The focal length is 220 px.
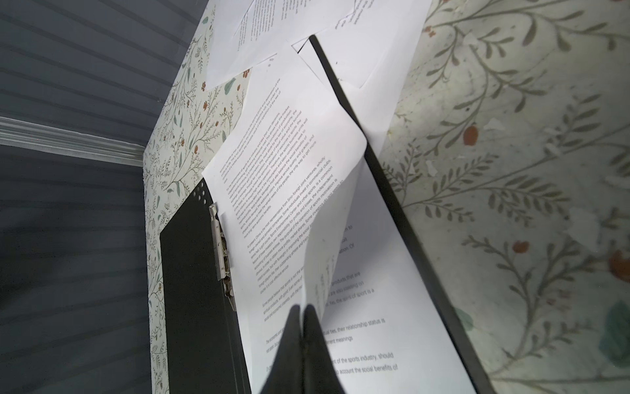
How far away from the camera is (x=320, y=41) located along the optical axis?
214 mm

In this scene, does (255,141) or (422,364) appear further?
(255,141)

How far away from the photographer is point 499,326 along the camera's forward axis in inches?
4.46

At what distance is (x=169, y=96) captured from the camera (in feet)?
1.755

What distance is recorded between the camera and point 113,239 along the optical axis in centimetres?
57.0

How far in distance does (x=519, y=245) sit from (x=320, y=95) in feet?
0.569

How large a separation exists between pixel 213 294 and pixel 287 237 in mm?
170

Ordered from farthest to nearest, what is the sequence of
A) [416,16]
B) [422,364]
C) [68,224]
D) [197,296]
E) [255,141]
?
[68,224], [197,296], [255,141], [416,16], [422,364]

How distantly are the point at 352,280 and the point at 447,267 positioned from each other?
6.6 cm

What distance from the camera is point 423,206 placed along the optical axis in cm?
14.2

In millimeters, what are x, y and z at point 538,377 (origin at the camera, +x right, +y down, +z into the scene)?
(110, 81, 103)

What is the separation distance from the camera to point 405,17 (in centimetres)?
16.0

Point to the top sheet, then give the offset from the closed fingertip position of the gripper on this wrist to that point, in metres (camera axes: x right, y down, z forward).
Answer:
(272, 171), offset (-0.033, -0.072, 0.150)

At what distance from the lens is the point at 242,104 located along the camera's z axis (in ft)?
1.003

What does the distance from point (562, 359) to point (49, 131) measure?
92.2 centimetres

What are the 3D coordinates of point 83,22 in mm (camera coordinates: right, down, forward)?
(-424, -307, 424)

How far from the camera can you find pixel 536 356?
0.104 metres

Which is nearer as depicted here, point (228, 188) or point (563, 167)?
point (563, 167)
